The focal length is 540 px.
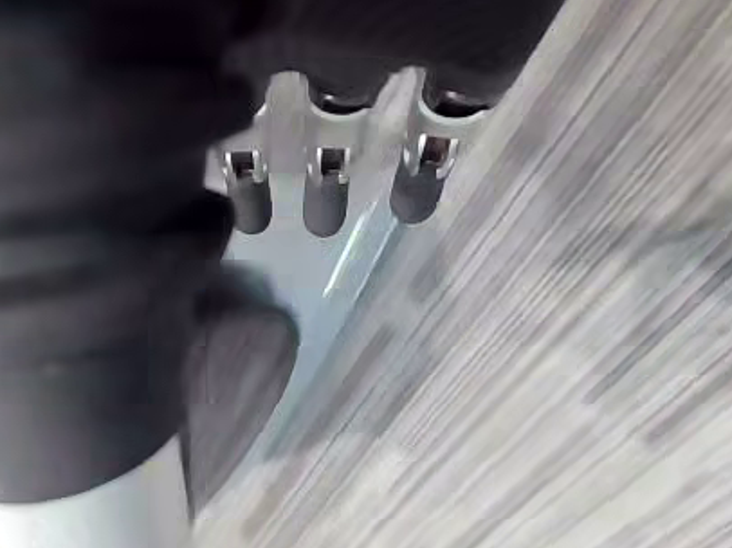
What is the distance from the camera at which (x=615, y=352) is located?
60.5 centimetres

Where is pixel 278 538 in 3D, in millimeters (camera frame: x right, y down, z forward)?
(-147, 444, 897)

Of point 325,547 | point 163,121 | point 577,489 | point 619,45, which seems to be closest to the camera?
point 163,121

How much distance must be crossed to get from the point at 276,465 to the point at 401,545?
0.718 feet

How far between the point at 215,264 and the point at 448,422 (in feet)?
2.234

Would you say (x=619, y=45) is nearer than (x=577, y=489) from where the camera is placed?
Yes

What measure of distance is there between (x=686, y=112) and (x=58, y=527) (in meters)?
0.595

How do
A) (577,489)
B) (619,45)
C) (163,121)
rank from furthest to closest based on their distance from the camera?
(577,489), (619,45), (163,121)

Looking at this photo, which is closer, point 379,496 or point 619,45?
point 619,45

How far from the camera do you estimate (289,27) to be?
61 mm

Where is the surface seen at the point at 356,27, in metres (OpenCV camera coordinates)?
(-0.001, -0.029, 0.066)

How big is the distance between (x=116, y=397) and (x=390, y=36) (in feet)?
0.177

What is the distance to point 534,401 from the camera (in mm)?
655

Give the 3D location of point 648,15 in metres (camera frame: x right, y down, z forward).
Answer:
(0.250, -0.231, 0.519)

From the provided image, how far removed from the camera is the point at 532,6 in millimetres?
73

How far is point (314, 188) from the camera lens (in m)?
0.175

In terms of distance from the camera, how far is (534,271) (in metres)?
0.616

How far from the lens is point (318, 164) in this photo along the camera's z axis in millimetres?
164

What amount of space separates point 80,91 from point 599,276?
1.997ft

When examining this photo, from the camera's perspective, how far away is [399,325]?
0.698 m

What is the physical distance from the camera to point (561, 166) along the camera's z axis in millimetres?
577

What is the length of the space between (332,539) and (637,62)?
749 millimetres
